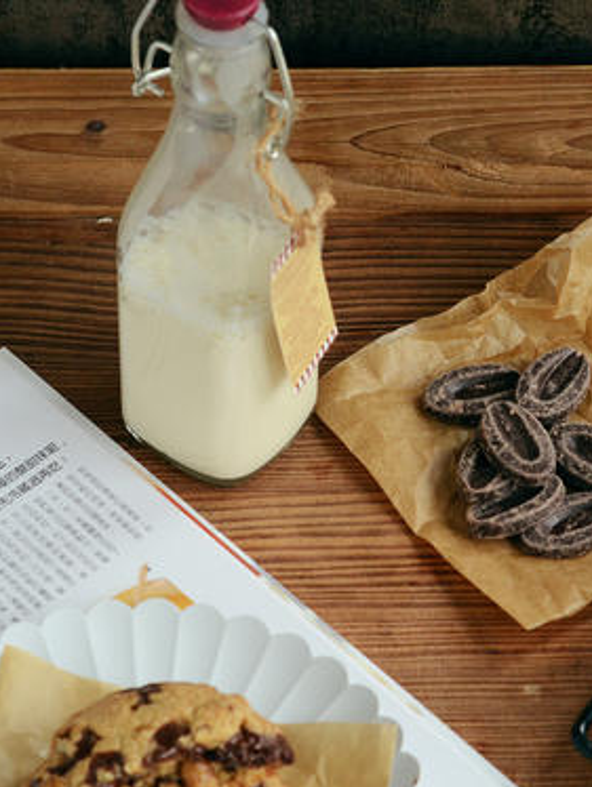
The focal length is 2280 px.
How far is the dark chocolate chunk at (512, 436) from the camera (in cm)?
74.1
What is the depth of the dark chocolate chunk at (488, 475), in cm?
73.7
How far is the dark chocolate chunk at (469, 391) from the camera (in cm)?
75.9
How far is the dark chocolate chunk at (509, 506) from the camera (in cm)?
73.0
